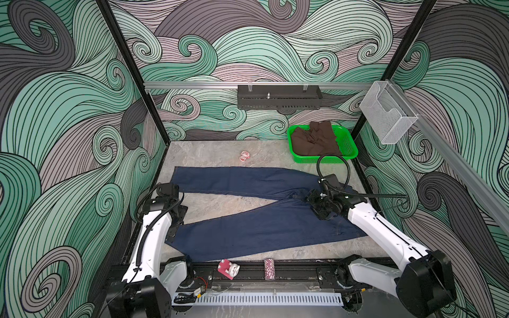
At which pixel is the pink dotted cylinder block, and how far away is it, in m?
(269, 265), 0.747 m
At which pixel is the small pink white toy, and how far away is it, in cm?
(245, 155), 113.1 cm
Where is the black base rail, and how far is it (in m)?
(205, 273), 0.750 m
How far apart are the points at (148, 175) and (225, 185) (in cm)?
43.6
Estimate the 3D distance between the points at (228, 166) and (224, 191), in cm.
16.4
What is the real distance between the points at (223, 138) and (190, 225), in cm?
59.2
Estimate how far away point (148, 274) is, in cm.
40.0
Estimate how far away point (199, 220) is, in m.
0.907
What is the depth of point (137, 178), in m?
0.962
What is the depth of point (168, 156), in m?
1.166
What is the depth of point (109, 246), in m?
0.766
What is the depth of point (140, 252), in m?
0.431
